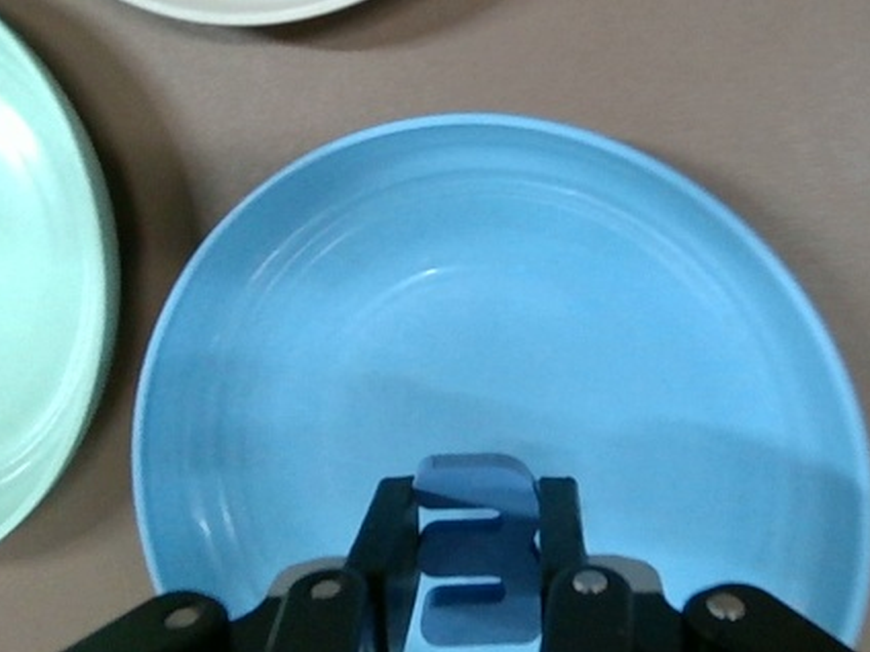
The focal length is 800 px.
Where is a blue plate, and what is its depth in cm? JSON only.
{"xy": [450, 283], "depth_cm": 22.6}
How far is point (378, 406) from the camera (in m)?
0.233
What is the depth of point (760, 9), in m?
0.211
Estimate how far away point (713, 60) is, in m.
0.214
